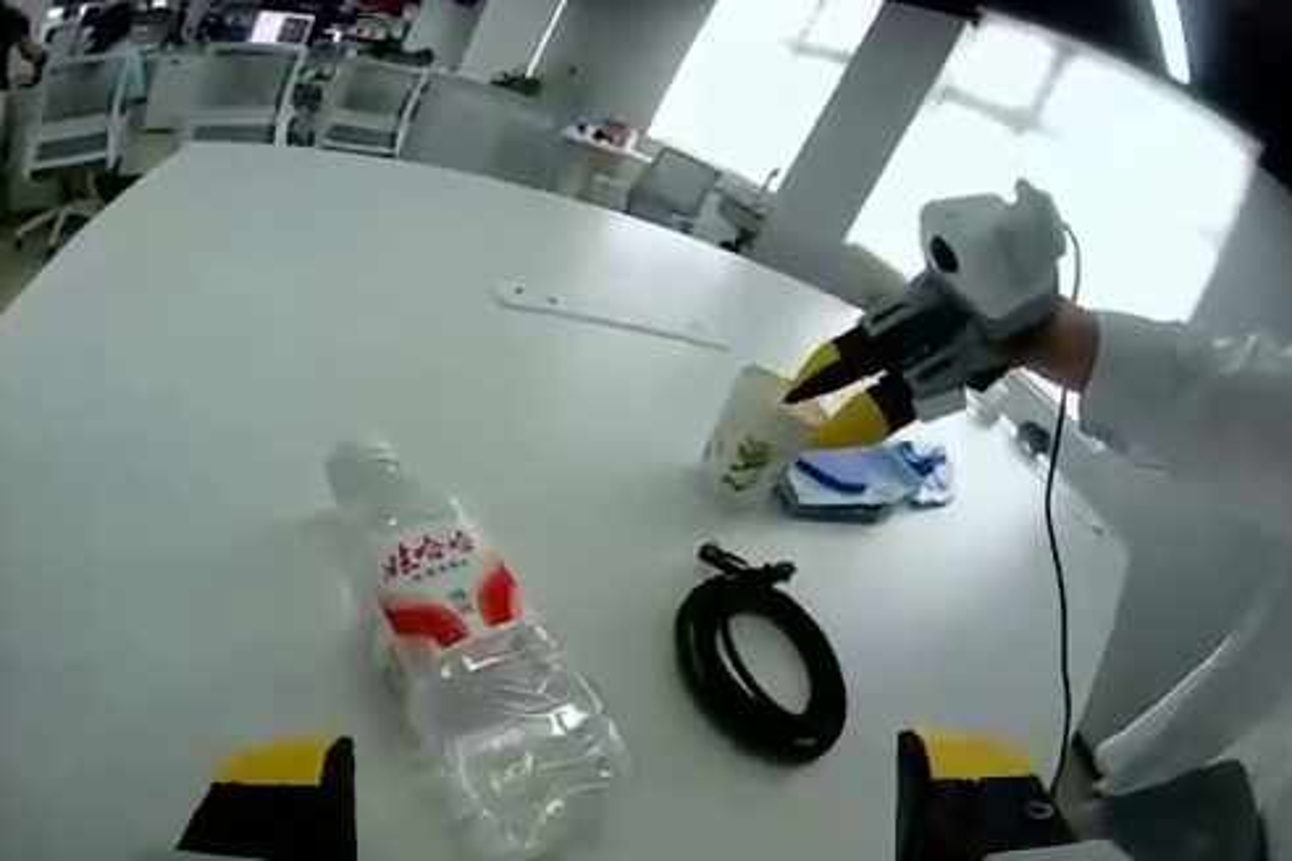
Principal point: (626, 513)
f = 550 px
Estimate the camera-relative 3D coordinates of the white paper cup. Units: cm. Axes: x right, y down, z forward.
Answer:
[8.5, -4.2, 33.9]
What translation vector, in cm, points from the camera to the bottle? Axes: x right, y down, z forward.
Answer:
[-3.1, 7.6, 15.4]
